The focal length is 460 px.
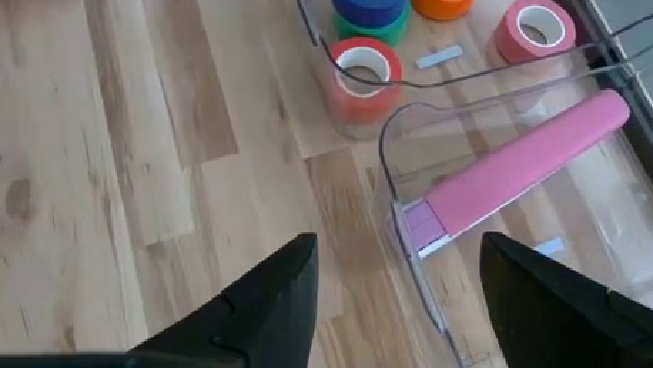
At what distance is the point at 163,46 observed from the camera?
383 millimetres

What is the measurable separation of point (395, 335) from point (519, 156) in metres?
0.148

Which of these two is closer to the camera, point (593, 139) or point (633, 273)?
point (593, 139)

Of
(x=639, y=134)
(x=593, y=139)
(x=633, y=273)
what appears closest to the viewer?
(x=593, y=139)

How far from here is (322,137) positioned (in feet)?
1.202

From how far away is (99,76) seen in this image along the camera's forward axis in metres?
0.371

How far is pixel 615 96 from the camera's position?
0.295 metres

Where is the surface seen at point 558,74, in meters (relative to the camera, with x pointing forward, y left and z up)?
(0.396, -0.206, 0.097)

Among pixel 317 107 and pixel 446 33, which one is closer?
pixel 317 107

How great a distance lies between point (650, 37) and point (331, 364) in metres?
0.350

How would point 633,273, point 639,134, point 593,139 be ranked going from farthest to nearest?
point 639,134, point 633,273, point 593,139

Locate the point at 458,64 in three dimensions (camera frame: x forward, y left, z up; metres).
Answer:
(0.394, -0.115, 0.103)

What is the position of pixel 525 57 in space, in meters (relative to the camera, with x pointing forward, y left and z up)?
(0.379, -0.169, 0.107)

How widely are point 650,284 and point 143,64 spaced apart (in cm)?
43.3

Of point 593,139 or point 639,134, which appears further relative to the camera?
point 639,134

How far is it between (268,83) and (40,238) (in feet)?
0.643

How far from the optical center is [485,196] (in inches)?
11.42

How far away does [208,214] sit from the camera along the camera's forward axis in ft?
1.125

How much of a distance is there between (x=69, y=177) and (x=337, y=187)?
0.633 ft

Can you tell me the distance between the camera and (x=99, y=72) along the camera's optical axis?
37.2cm

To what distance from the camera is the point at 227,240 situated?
1.108 feet

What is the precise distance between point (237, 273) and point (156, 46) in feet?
0.644

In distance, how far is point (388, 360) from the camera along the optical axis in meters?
0.318
